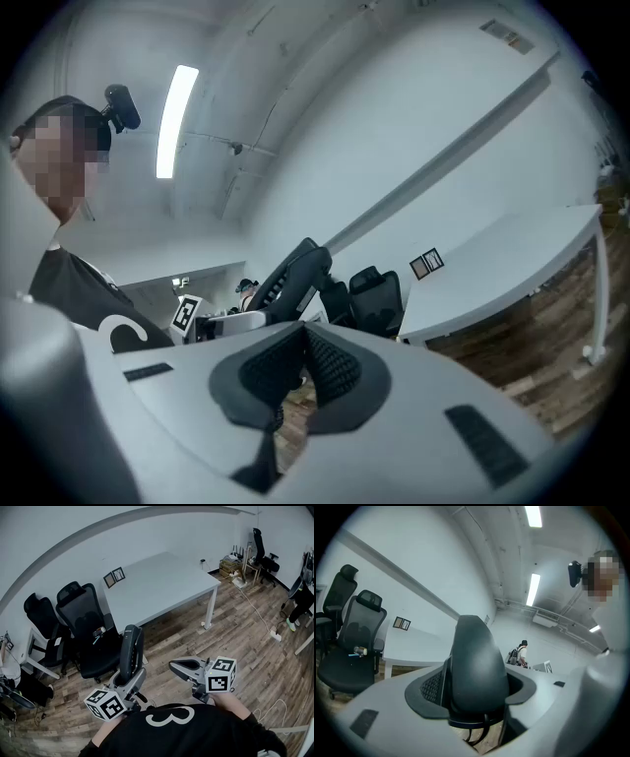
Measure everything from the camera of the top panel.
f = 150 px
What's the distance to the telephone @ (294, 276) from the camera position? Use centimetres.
18.8 cm
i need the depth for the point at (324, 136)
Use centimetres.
145.6 cm
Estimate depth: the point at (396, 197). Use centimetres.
126.0 cm
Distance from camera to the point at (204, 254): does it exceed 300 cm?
no
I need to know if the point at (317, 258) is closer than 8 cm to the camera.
no
